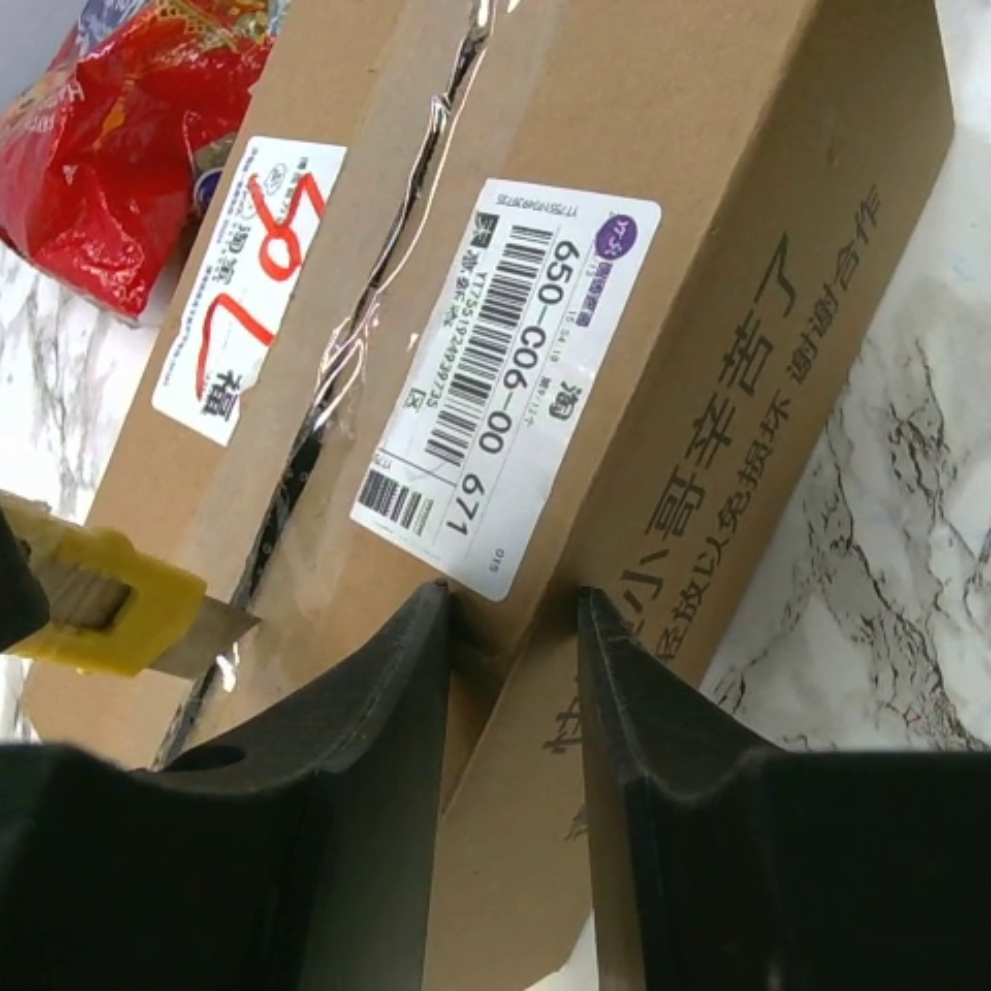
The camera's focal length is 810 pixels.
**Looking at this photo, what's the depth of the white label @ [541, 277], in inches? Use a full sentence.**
The white label @ [541, 277] has a depth from the camera of 5.9 in.

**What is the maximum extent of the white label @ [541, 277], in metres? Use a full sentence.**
In the real world, the longest dimension of the white label @ [541, 277] is about 0.074 m.

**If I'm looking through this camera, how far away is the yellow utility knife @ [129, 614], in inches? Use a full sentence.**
Measured from the camera, the yellow utility knife @ [129, 614] is 5.6 in away.

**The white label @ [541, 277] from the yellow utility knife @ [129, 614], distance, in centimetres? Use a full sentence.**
The distance separating the white label @ [541, 277] and the yellow utility knife @ [129, 614] is roughly 9.6 cm.

